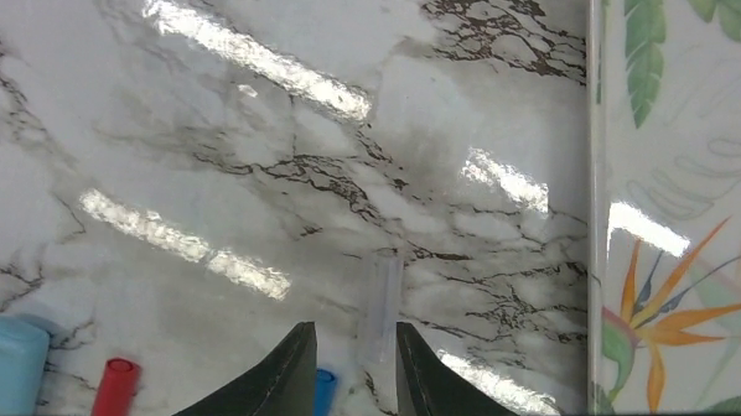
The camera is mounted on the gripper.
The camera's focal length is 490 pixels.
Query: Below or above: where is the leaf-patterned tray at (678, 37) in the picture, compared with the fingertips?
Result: above
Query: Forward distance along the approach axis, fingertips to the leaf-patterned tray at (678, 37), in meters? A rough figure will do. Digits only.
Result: 0.08
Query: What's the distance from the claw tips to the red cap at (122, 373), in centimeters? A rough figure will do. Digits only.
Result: 10
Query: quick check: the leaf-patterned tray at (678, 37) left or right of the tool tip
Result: right
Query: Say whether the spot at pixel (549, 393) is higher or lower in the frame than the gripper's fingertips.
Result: lower
